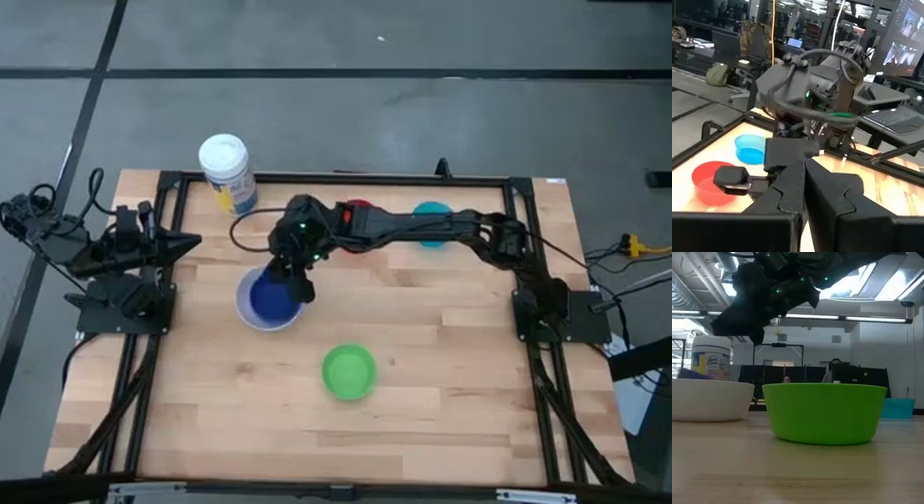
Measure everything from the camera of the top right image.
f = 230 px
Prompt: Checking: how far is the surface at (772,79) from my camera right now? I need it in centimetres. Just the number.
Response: 28.2

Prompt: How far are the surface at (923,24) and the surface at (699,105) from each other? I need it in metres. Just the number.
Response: 2.514

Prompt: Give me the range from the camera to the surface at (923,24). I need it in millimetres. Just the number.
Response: 1209

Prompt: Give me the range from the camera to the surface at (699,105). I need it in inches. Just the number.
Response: 111.2

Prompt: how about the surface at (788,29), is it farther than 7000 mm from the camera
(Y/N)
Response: N.

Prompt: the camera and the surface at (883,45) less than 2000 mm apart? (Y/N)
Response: Y.

